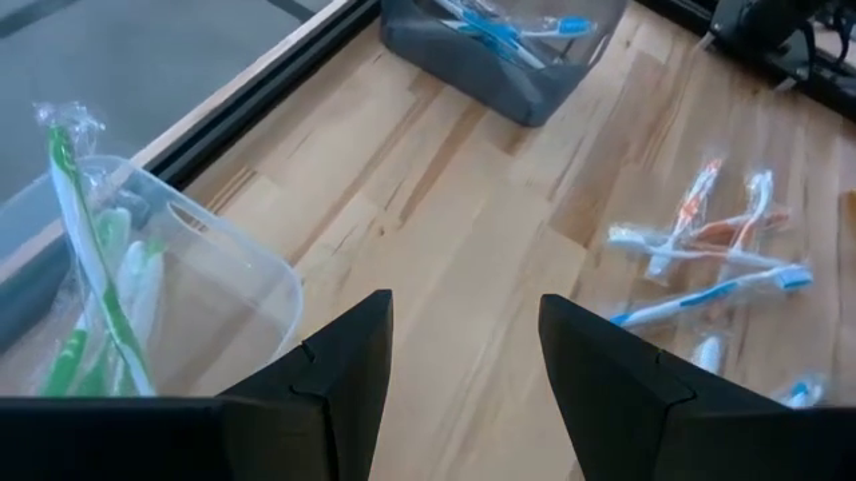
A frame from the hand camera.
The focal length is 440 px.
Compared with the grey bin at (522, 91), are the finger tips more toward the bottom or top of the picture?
Bottom.
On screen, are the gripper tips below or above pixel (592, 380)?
Above.
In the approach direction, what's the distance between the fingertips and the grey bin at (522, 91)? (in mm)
294 mm.
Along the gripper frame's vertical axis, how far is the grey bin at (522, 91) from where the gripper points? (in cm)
Up: 5.2 cm.
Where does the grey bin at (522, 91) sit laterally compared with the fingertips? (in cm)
Right: 6.7 cm.
